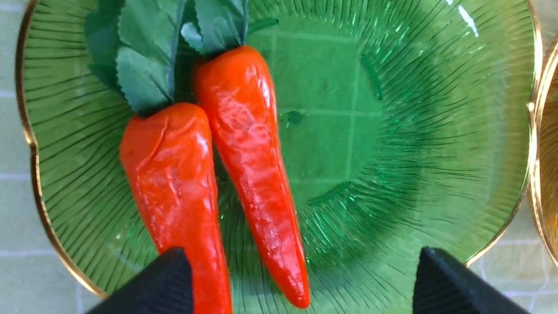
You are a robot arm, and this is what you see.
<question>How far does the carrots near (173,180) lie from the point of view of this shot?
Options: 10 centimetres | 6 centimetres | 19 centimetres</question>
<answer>19 centimetres</answer>
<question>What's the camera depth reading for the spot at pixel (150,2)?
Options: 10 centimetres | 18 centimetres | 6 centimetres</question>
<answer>18 centimetres</answer>
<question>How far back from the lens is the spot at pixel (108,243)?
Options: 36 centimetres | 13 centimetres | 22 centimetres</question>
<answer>22 centimetres</answer>
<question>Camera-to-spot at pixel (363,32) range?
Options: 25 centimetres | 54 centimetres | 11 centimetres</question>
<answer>25 centimetres</answer>
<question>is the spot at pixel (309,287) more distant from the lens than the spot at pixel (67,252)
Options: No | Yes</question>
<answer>Yes</answer>
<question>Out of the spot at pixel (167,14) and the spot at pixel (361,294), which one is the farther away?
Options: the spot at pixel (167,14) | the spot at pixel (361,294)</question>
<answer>the spot at pixel (361,294)</answer>
